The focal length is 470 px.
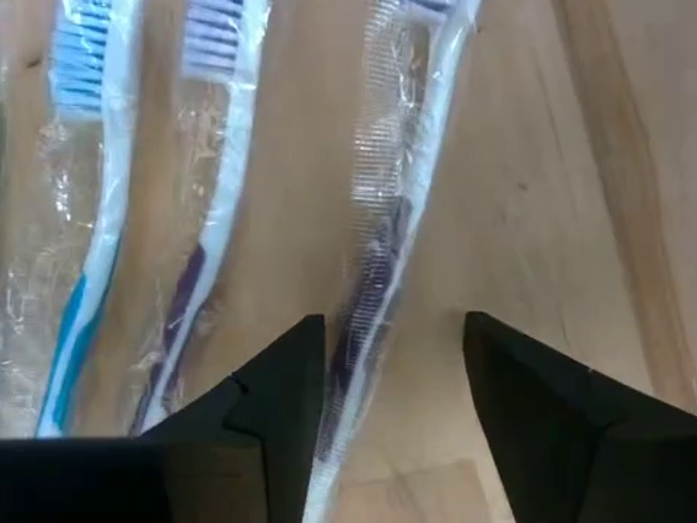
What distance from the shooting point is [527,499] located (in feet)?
0.26

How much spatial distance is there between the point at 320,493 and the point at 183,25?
0.384ft

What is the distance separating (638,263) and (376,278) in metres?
0.06

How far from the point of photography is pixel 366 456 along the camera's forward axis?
0.13 meters

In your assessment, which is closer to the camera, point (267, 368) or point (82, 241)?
point (267, 368)

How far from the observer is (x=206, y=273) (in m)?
0.12

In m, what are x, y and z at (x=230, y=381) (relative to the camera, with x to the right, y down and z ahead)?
(-0.018, 0.018, 0.073)

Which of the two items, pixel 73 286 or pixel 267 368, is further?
pixel 73 286

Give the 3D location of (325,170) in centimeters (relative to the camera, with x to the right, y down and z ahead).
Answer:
(-0.5, -2.1, 11.2)

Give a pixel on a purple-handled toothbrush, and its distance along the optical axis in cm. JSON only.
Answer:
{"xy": [375, 276], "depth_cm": 11.3}

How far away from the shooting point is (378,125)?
0.358ft

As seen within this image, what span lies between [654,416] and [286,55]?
0.10m

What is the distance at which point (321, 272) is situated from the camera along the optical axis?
0.379ft

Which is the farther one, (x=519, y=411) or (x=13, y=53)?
(x=13, y=53)

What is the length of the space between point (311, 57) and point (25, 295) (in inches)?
3.80

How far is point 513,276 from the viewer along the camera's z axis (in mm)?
114

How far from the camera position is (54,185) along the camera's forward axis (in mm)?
118

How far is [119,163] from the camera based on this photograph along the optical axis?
114mm
